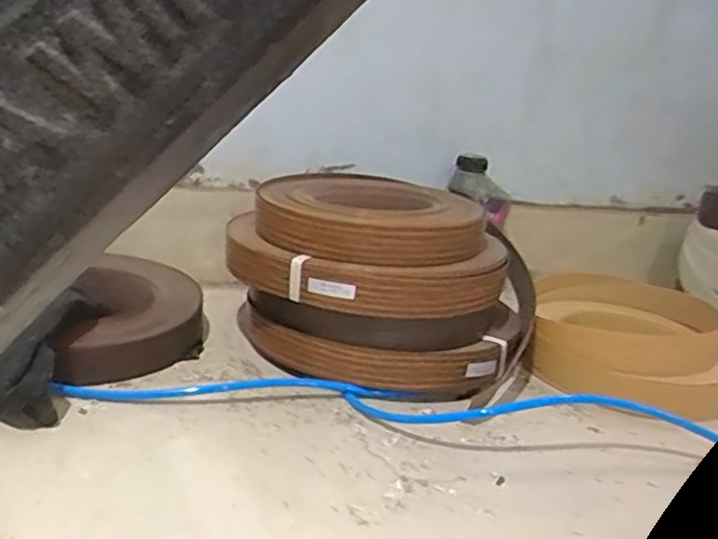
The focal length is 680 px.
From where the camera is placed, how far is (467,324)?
760 millimetres

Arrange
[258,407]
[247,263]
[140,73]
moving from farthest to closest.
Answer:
1. [247,263]
2. [258,407]
3. [140,73]

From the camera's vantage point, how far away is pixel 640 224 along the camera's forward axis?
1167mm

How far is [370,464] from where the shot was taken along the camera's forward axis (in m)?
0.62

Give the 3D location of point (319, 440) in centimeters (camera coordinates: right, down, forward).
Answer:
(-3.8, 16.2, 64.5)

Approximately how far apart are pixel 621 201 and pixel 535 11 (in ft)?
1.12

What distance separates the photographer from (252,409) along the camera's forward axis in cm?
68.0

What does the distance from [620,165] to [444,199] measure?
1.396ft

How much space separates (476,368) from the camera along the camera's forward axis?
2.434ft

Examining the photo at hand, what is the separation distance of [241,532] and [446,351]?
12.32 inches

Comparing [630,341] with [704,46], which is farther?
[704,46]

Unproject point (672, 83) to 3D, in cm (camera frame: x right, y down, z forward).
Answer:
(51.6, -30.8, 115.0)

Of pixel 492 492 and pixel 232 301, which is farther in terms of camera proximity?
pixel 232 301

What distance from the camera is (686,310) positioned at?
91.7 cm

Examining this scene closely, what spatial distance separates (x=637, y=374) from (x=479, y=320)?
18.3 centimetres

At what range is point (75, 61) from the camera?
0.15 meters

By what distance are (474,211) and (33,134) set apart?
68.5 cm

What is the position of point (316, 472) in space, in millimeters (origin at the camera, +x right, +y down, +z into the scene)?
(-38, 180, 602)

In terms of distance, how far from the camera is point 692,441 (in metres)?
0.71

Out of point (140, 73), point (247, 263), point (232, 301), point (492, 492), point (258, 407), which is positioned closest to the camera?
point (140, 73)

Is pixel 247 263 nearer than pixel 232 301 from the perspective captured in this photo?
Yes

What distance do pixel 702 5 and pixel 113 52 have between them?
3.857ft

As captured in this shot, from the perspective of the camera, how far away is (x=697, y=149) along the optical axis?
1251 millimetres
